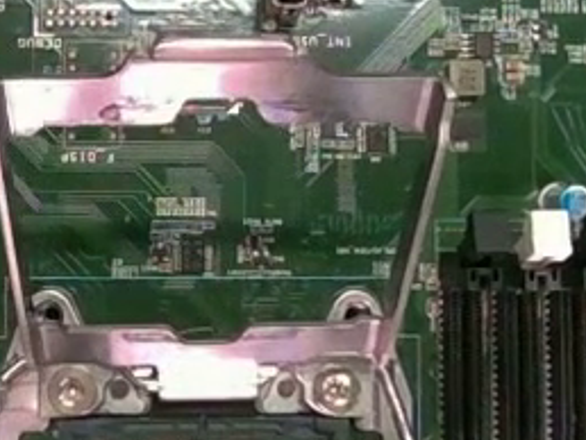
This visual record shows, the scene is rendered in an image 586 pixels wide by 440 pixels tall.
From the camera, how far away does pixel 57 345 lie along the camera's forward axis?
157mm

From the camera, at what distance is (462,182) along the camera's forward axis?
0.173 metres

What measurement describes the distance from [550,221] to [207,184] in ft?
0.195

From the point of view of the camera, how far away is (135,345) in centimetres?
15.7

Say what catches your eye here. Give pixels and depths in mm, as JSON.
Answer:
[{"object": "raised metal load plate", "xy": [223, 166], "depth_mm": 166}]

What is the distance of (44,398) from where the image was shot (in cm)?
15.5

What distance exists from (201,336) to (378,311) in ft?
0.108

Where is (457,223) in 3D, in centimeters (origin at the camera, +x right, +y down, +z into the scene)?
(3.0, 0.1, 17.2)

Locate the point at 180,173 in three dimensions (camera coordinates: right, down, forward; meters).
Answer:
(-0.021, -0.009, 0.165)

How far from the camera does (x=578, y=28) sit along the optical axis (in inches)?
7.01

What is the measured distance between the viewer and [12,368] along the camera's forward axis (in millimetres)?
157

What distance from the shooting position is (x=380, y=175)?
171 millimetres

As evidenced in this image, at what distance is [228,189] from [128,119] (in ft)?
0.074

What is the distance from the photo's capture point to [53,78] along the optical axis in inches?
6.34
